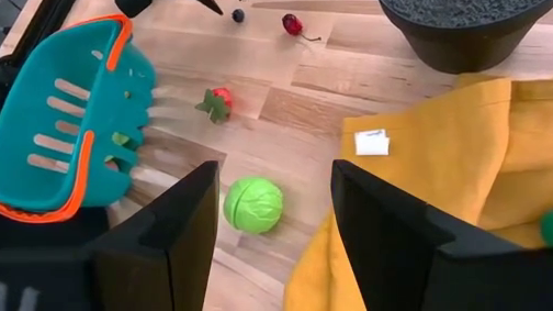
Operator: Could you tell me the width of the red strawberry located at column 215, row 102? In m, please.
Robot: about 0.033 m
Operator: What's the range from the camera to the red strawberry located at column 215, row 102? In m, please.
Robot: about 0.370 m
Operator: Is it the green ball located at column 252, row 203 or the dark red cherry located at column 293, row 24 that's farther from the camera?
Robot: the dark red cherry
